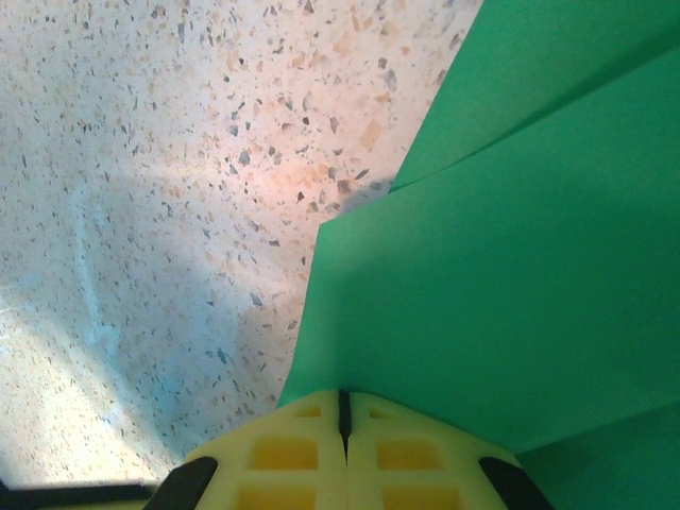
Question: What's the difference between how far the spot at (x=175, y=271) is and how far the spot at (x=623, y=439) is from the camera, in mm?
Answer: 64 mm.

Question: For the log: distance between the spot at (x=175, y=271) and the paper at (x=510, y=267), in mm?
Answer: 97 mm.

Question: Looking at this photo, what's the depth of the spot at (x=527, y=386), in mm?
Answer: 67 mm.

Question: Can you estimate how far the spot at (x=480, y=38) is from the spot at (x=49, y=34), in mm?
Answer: 150 mm.

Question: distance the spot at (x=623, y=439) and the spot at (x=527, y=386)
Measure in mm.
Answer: 14 mm.

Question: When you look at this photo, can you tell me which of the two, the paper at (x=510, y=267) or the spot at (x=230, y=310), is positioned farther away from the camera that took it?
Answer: The spot at (x=230, y=310).

